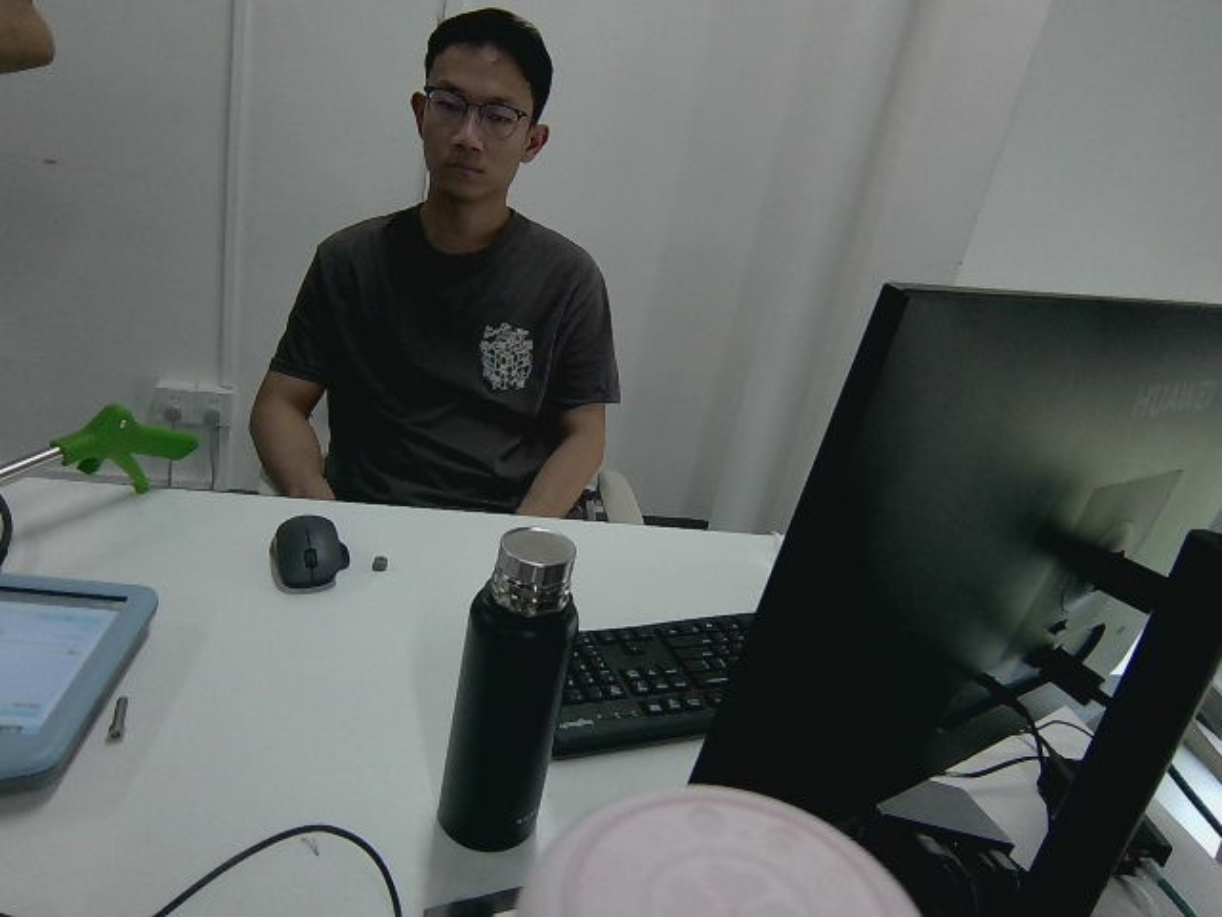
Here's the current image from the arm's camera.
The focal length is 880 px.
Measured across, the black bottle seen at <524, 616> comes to 0.066 m.
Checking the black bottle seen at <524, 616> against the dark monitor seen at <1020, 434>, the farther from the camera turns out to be the black bottle.
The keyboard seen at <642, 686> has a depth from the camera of 0.774 m.
